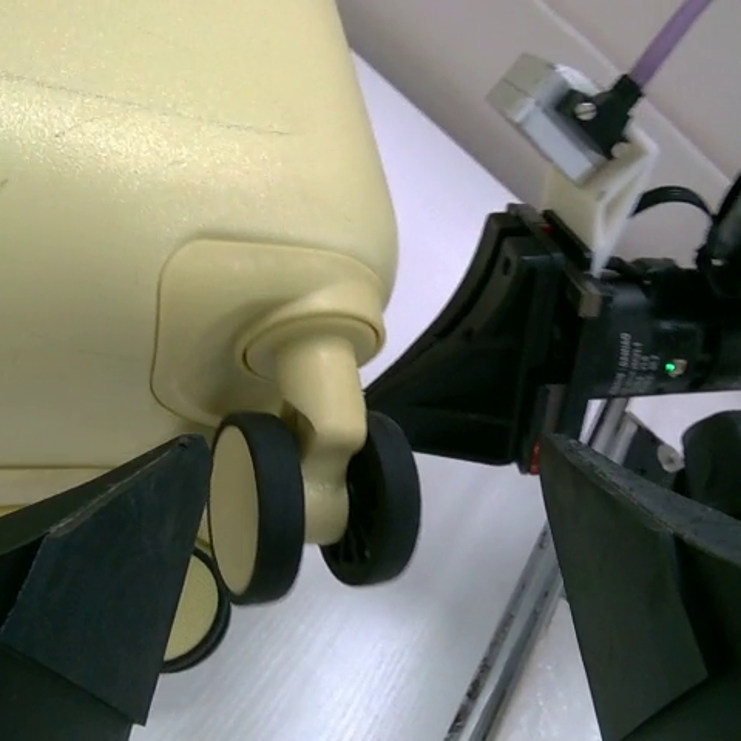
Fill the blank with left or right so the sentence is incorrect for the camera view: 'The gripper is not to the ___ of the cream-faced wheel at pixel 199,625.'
right
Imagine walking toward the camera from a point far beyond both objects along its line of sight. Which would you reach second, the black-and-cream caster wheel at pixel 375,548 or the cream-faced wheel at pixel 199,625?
the black-and-cream caster wheel
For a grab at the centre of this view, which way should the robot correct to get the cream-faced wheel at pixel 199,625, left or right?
left
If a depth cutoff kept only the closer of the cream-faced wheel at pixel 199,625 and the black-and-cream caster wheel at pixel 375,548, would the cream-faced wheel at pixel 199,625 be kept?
no
